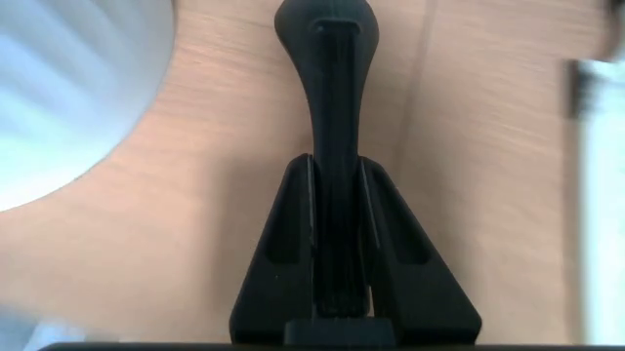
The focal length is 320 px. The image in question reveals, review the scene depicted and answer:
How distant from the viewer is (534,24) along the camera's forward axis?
6.25 inches

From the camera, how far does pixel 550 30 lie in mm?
158

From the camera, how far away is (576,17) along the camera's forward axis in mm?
160

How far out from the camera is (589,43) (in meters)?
0.15
